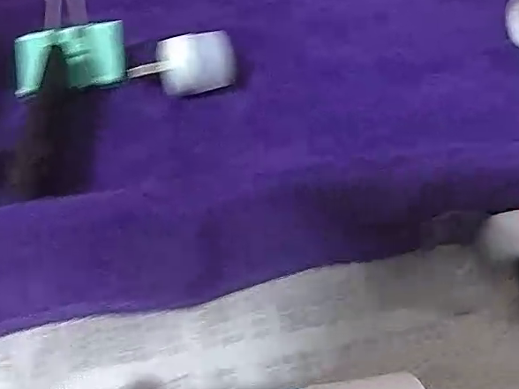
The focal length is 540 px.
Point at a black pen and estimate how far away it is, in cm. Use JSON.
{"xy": [41, 140], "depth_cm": 15.9}
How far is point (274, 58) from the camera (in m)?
0.22
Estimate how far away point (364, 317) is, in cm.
15.6
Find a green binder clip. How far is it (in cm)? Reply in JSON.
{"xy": [70, 54], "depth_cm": 19.7}
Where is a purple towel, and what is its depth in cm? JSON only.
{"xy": [311, 140], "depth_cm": 19.0}
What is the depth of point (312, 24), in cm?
23.5
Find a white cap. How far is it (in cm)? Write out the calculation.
Location: (198, 65)
Endpoints: (154, 71), (236, 57)
Span in pixels = sqrt((236 - 154)**2 + (71 - 57)**2) = 83 px
True span ~ 3.1 cm
Distance = focal length * true span / span in pixels = 540 * 3.1 / 83 = 20.2 cm
